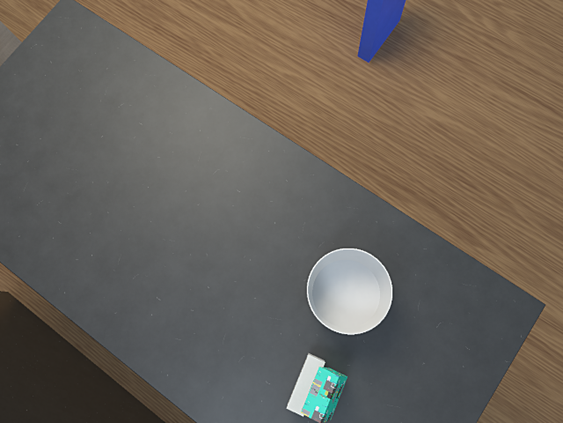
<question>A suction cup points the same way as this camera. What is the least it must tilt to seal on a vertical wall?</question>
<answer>76 deg</answer>
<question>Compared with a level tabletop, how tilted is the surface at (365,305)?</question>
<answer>0 deg</answer>
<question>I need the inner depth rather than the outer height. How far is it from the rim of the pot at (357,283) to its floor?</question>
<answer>0.092 metres</answer>
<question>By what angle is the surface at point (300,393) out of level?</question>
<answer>0 deg</answer>
